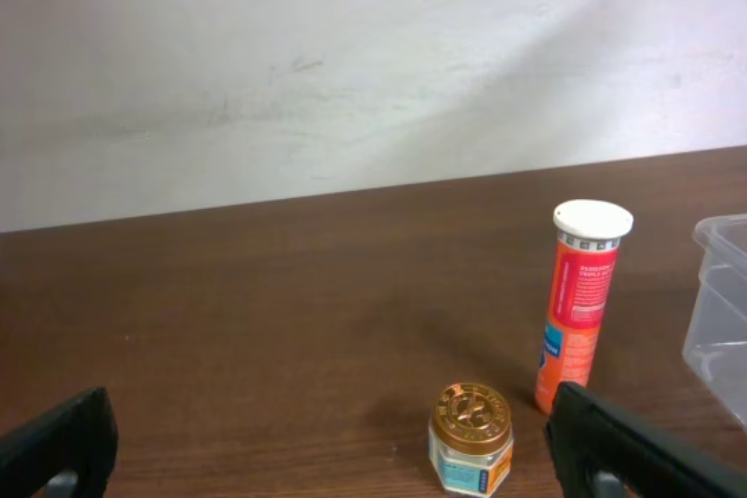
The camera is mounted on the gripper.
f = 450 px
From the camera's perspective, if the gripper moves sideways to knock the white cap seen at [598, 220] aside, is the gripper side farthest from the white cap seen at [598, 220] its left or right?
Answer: left
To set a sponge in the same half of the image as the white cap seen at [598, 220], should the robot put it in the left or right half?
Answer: right
